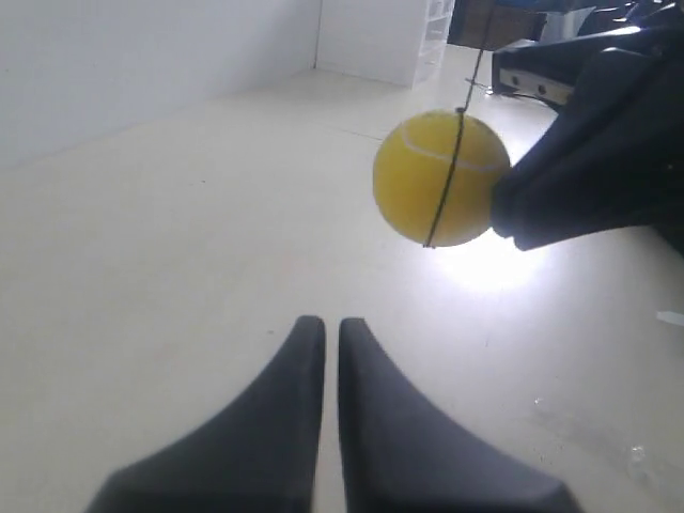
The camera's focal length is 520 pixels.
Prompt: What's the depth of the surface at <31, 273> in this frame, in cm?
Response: About 40.7 cm.

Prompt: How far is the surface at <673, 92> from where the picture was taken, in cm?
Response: About 15.1 cm.

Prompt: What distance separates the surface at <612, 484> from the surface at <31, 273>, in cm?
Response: About 42.0 cm.

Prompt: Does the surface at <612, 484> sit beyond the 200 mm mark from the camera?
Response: Yes.

